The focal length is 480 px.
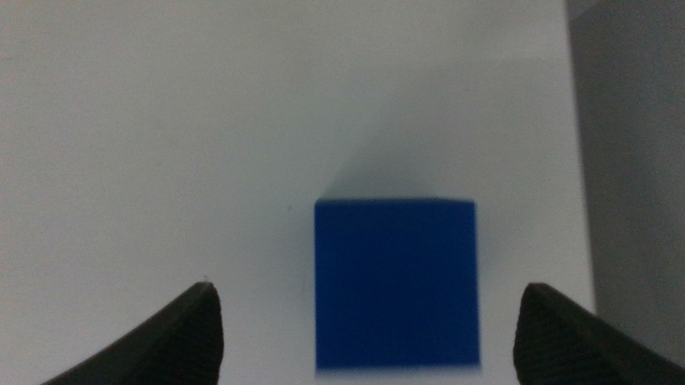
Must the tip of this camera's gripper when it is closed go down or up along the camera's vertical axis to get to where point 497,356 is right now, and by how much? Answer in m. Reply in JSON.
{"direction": "down", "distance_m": 0.031}

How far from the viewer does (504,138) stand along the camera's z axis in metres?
0.191

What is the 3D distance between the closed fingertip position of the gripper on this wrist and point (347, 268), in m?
0.025

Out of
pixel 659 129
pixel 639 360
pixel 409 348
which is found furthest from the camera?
pixel 659 129

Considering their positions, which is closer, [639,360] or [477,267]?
[639,360]

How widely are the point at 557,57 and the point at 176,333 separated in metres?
0.175

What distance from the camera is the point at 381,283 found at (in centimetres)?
13.9

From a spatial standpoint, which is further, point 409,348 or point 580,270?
point 580,270

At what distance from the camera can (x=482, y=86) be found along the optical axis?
19.1 cm

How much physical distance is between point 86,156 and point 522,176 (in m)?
0.170

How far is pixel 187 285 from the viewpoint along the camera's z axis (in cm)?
18.9

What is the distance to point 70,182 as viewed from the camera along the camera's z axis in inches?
7.40

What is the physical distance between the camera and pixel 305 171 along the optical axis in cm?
18.9

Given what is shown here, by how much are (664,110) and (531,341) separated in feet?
0.993

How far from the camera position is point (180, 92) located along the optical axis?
0.189m

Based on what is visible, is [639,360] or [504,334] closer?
[639,360]

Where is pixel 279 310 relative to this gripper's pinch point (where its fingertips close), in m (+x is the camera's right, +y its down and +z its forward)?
(-0.029, 0.013, 0.070)

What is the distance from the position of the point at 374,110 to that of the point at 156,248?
10.0 centimetres

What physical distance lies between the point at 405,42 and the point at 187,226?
112mm

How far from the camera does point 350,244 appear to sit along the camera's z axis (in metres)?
0.142

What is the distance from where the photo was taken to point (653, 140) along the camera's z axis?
13.55 inches

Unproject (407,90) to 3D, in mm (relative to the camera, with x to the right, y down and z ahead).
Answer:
(28, -41, 190)

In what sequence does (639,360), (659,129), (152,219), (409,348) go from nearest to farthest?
(639,360), (409,348), (152,219), (659,129)

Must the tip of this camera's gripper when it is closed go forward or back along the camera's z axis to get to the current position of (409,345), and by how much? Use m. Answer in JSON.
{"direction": "forward", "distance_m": 0.020}

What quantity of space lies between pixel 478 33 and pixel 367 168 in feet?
0.228

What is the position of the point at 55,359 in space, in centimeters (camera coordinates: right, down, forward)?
(-10.8, 6.4, 18.7)

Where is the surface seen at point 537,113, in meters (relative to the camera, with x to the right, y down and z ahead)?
(0.080, -0.032, 0.192)
